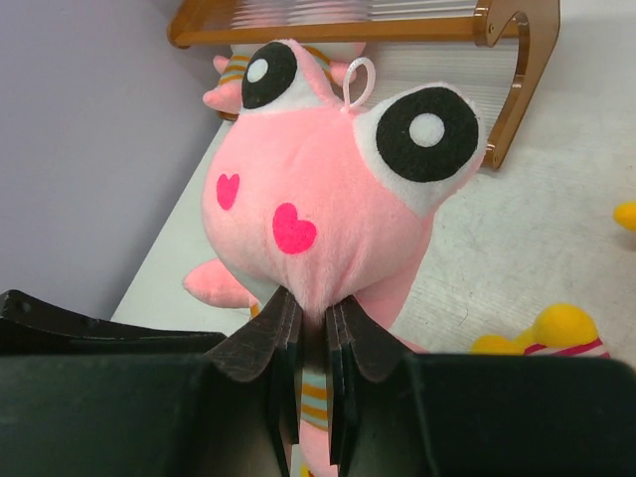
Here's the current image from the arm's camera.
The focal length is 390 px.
(1) The spot at pixel (511, 144) — depth? A rough figure will do.
Solution: approximately 42 centimeters
(2) Tell which is farther away: the spot at pixel (230, 166) or the spot at pixel (296, 187).
Solution: the spot at pixel (230, 166)
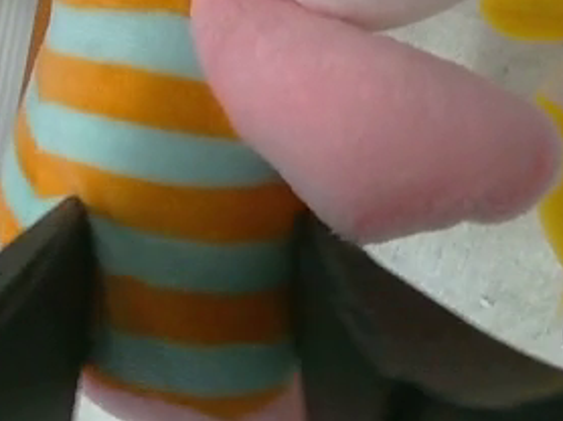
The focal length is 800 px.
(3) The spot at pixel (379, 140) — depth? A rough figure will do.
Solution: approximately 10 centimeters
(4) Tell which is farther away: the spot at pixel (529, 132) or the spot at pixel (521, 328).
Solution: the spot at pixel (521, 328)
